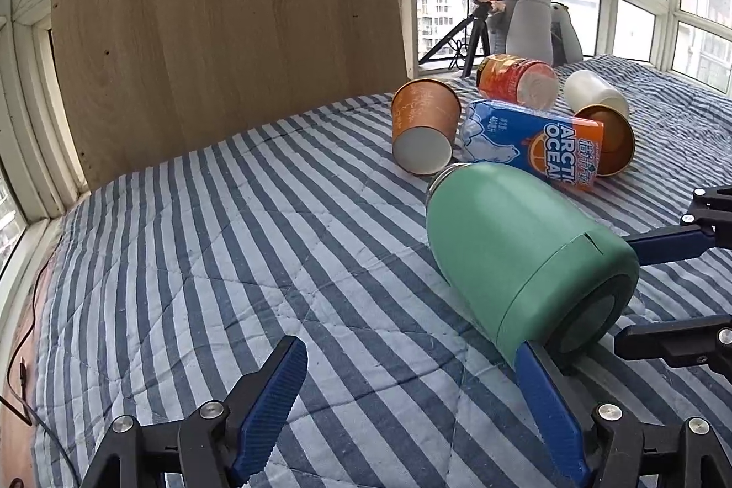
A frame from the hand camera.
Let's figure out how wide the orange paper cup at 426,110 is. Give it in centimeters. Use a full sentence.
The orange paper cup at 426,110 has a width of 5.7 cm.
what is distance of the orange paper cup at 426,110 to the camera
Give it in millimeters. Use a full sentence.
From the viewpoint of this photo, the orange paper cup at 426,110 is 278 mm away.
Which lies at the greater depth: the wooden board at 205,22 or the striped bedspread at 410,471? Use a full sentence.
Ranking the wooden board at 205,22 and the striped bedspread at 410,471 by depth, the farther comes out as the wooden board.
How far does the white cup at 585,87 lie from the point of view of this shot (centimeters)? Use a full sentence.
The z-distance from the camera to the white cup at 585,87 is 38.2 cm.
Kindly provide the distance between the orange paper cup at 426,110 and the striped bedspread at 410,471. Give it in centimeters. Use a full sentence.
distance from the orange paper cup at 426,110 to the striped bedspread at 410,471 is roughly 26.5 cm
